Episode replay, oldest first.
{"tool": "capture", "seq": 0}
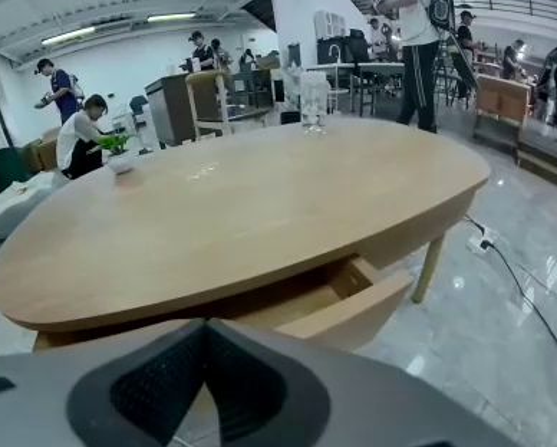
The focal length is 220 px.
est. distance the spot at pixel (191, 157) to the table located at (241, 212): 27 cm.
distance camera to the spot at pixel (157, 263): 18 cm.
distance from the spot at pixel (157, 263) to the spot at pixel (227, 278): 7 cm.
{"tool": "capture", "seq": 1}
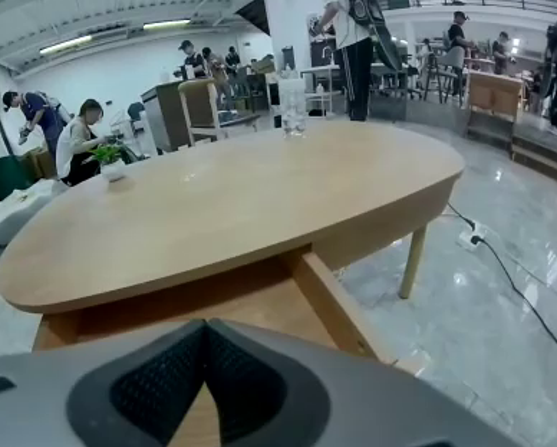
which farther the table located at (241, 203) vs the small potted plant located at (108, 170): The small potted plant.
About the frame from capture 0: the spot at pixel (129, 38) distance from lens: 313 cm.
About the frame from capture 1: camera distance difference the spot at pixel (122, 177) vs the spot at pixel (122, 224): 17 cm.
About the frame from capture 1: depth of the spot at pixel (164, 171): 43 cm.
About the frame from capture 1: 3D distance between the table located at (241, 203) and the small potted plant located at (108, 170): 35 cm.
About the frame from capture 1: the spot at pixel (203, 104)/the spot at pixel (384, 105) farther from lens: The spot at pixel (384, 105).
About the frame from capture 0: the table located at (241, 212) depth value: 25 cm.
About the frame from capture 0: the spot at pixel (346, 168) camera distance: 35 cm.
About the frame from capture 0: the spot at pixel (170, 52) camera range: 379 cm.
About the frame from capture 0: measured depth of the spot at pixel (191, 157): 44 cm.
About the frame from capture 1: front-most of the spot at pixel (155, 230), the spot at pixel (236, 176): The spot at pixel (155, 230).
